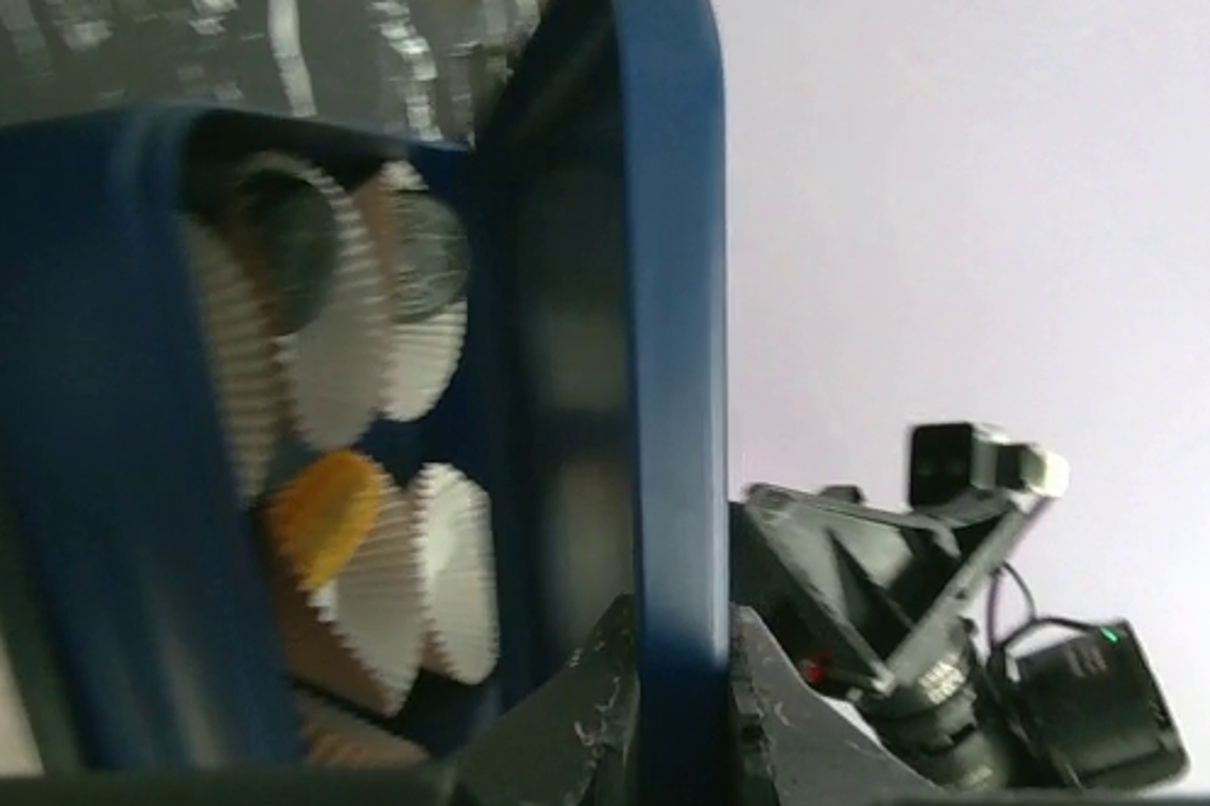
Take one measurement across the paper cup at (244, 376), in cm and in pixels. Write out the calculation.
True size ~ 6.0 cm
Edges: (217, 236), (265, 480)
Size in the image = sqrt((265 - 217)**2 + (480 - 236)**2) = 249 px
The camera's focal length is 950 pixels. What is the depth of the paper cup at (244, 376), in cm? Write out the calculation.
Distance from the camera = focal length * true size / size in the image = 950 * 6.0 / 249 = 22.9 cm
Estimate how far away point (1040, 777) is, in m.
0.425
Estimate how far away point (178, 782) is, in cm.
3.4
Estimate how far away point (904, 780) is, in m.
0.083
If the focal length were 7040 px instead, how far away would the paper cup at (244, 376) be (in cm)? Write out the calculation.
Distance from the camera = focal length * true size / size in the image = 7040 * 6.0 / 249 = 169.6 cm
